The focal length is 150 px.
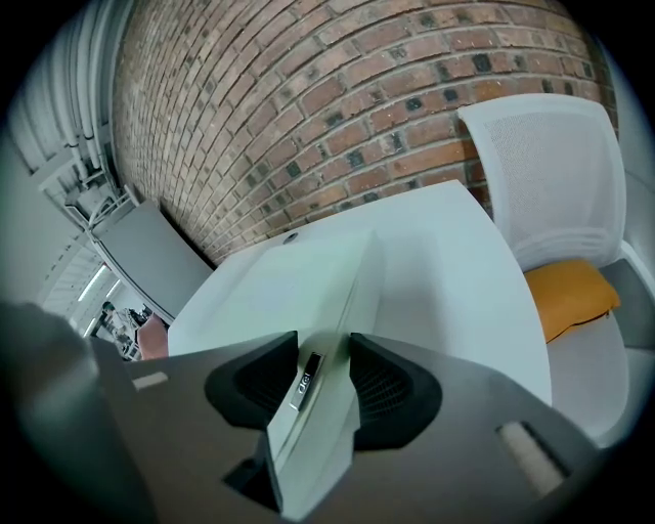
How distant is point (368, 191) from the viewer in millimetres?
394

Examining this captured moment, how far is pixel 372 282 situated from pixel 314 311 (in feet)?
0.205

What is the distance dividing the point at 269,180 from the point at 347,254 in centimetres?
46.4

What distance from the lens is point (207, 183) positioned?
56.5 cm

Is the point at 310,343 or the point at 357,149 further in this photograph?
the point at 357,149

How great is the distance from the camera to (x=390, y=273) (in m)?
0.199

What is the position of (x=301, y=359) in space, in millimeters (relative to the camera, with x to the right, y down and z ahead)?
(-18, 73, 100)

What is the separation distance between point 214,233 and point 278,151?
74.6 cm

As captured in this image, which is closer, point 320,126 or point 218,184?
point 320,126

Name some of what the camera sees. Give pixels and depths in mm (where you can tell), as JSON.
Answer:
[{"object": "brick wall", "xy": [308, 102]}, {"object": "small metal badge", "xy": [304, 382], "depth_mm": 90}, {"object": "orange cushion", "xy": [573, 292]}, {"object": "white chair", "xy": [553, 174]}, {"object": "bench", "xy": [461, 266], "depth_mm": 144}]

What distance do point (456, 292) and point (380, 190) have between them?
33.3 cm

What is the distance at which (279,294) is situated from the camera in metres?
0.148

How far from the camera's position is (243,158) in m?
0.431

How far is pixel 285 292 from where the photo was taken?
147 mm

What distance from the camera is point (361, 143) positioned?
0.312 m

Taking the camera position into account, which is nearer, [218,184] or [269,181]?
[269,181]

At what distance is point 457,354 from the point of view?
0.093 m

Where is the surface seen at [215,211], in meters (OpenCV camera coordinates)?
(-0.578, -0.252, 0.685)
